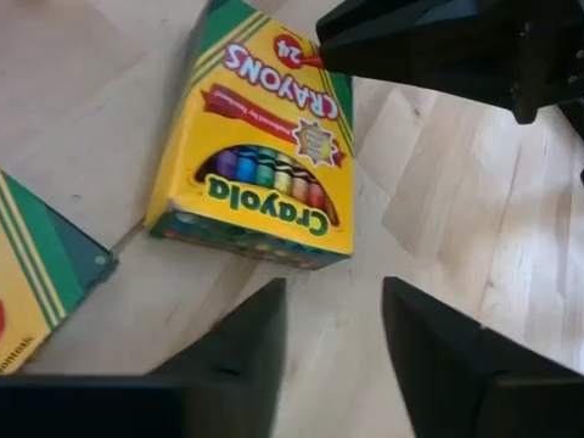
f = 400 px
Do the fingers need to come up or go down in the wrist cam's view to aim at the yellow-and-green Crayola crayon box @ [253, 190]?
up
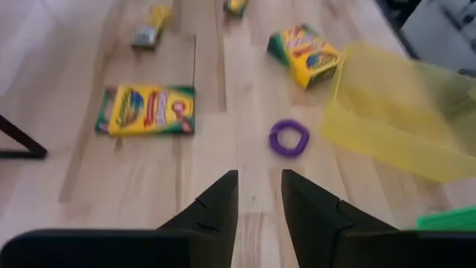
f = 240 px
Do the fingers need to come up or go down in the wrist cam's view to aim at the yellow-and-green cardboard crayon box @ [301, 48]?
up
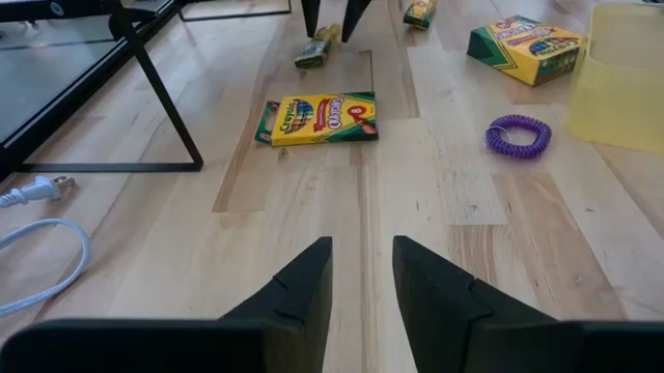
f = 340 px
Do the fingers need to come up or go down in the wrist cam's view to aim at the yellow-and-green Crayola crayon box @ [529, 48]?
up
